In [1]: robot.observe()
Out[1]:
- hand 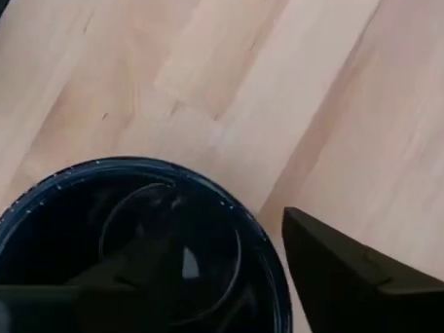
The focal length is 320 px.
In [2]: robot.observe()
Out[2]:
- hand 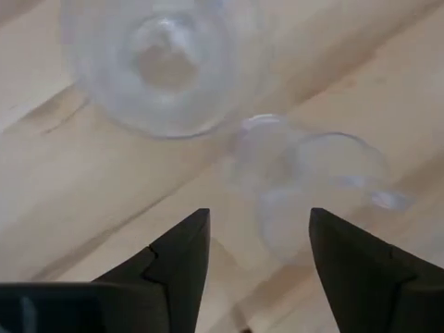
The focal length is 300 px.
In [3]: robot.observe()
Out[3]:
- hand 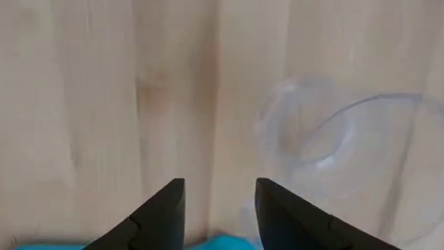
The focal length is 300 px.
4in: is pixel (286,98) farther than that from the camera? yes
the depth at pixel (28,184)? 7.6in
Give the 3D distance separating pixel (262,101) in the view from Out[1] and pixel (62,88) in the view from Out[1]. 4.5in
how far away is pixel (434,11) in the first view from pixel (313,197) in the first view 4.9in
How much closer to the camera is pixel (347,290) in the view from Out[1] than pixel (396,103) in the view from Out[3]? 5.3in
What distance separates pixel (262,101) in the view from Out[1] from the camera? 7.0in
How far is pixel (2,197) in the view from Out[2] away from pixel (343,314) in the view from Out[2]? 8.0in
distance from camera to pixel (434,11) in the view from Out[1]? 7.0in
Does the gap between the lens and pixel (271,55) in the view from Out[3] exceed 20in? no
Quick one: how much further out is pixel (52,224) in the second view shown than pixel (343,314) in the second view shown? 4.8in
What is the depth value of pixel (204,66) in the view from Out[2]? 7.6in
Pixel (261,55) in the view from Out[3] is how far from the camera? 7.3in
